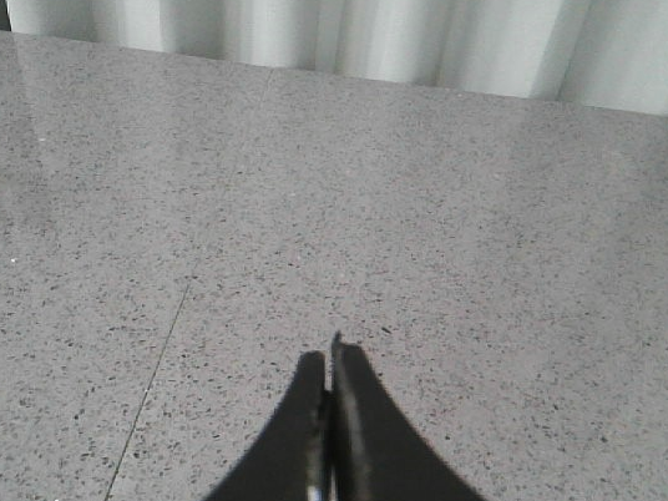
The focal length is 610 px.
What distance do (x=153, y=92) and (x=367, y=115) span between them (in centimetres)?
20.1

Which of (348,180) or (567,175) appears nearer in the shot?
(348,180)

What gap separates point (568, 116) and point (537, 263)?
10.21 inches

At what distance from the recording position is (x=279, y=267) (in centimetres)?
39.8

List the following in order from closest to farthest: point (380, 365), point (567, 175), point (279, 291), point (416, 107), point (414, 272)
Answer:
point (380, 365) → point (279, 291) → point (414, 272) → point (567, 175) → point (416, 107)

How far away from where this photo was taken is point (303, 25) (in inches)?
24.48

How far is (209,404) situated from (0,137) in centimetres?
30.8

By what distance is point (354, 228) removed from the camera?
1.445 ft

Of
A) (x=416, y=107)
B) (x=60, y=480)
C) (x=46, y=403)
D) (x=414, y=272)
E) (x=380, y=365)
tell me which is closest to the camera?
(x=60, y=480)

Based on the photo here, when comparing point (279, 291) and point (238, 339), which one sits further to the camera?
point (279, 291)

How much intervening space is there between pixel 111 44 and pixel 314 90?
22.4 cm

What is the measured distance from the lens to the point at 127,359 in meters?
0.329

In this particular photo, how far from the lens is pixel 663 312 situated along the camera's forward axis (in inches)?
16.13

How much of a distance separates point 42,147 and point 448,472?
478mm

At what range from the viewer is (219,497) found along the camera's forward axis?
0.070 m

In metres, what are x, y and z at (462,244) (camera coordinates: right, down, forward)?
(0.092, -0.004, 0.440)

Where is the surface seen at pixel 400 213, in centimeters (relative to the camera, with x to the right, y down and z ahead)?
(5.0, -2.8, 46.0)

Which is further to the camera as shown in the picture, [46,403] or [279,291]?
[279,291]

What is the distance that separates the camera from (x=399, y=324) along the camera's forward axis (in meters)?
0.372

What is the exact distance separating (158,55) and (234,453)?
1.539 ft

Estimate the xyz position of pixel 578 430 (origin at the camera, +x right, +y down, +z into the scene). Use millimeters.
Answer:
(127, 93, 329)

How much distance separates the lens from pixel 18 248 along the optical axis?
1.262 feet

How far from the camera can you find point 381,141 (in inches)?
21.38
